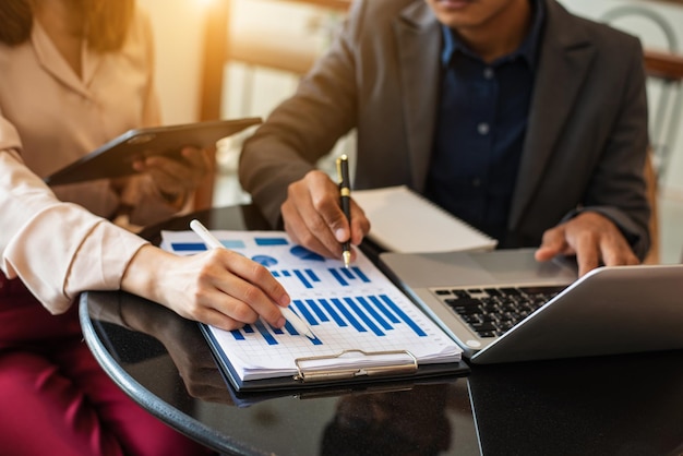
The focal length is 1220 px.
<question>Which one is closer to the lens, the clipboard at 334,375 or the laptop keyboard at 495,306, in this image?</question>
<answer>the clipboard</answer>
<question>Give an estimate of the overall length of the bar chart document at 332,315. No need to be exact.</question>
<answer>29 cm</answer>
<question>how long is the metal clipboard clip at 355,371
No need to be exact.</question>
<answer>10 cm</answer>
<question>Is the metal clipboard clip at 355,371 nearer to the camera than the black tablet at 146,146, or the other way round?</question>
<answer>the metal clipboard clip</answer>
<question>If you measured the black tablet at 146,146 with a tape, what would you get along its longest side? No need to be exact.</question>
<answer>25 cm</answer>
